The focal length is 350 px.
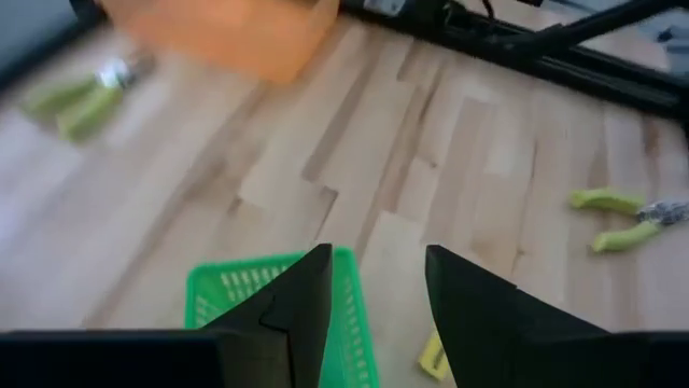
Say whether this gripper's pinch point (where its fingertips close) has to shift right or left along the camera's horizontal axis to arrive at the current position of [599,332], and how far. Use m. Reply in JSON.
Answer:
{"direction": "right", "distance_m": 0.032}

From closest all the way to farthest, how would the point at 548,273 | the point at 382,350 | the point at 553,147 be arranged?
1. the point at 382,350
2. the point at 548,273
3. the point at 553,147

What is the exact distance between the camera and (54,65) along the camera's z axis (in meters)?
0.386

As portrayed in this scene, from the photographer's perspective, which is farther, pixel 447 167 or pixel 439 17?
pixel 439 17

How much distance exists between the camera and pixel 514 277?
0.312 m

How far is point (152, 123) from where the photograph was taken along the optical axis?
36.0cm

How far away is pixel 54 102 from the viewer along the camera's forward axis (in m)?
0.351

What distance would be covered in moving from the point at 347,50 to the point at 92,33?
31.0 cm

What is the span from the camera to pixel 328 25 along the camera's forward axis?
18.08 inches

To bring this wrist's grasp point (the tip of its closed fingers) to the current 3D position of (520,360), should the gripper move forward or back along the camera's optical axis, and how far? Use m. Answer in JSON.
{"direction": "back", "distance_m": 0.051}

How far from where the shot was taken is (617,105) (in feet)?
1.475

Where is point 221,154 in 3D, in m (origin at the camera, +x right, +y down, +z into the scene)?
(-0.126, -0.043, 0.349)

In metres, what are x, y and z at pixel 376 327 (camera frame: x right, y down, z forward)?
(0.023, 0.104, 0.280)

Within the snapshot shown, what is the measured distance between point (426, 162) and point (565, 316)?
1.036ft

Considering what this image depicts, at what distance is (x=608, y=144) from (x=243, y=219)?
424mm

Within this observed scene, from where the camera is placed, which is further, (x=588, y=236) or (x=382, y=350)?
(x=588, y=236)

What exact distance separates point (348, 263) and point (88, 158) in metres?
0.276

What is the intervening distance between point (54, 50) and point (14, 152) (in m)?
0.142

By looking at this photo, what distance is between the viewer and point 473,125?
15.94 inches

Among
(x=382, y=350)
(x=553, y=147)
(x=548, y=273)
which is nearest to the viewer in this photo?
(x=382, y=350)

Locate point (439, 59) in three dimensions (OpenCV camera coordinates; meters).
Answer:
(0.122, -0.183, 0.461)

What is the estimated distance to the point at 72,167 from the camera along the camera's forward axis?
12.78 inches

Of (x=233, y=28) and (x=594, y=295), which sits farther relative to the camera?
(x=233, y=28)

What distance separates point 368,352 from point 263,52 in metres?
0.320

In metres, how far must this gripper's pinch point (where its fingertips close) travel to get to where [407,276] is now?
0.204

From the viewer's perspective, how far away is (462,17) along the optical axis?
0.475 metres

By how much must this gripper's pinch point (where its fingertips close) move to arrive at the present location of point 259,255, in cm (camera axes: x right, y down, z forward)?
(-8.5, 3.1, 19.0)
